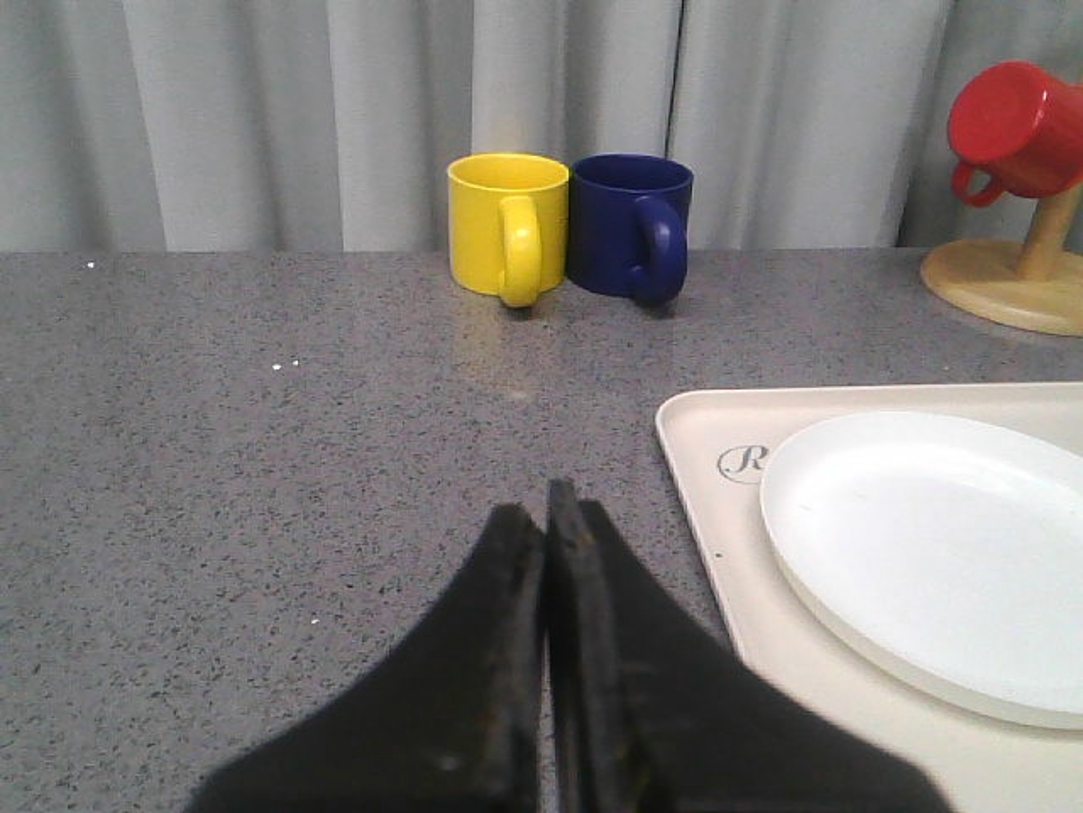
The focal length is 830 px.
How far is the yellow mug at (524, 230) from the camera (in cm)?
59.6
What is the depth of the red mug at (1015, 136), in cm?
51.6
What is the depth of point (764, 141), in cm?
66.1
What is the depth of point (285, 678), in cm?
31.1
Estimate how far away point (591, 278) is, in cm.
60.7
